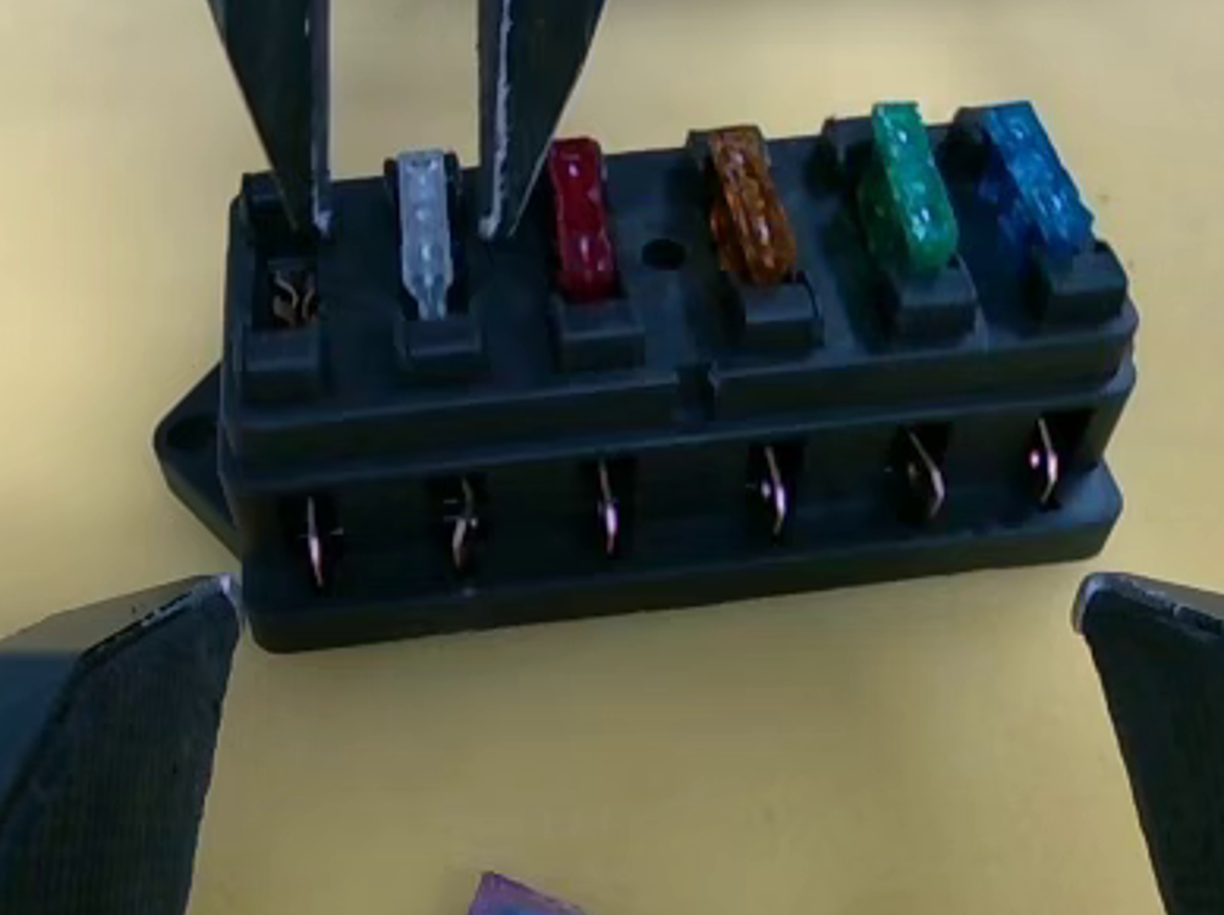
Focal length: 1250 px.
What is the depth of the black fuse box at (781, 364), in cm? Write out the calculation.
Actual size ≈ 10.5 cm
Edges: (163, 424), (1133, 331)
Size in pixels = sqrt((1133 - 163)^2 + (424 - 331)^2) = 974 px
Depth = focal length * actual size / size in pixels = 1250 * 10.5 / 974 = 13.5 cm
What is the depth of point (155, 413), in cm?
15.0
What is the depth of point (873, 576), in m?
0.137
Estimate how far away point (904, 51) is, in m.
0.186
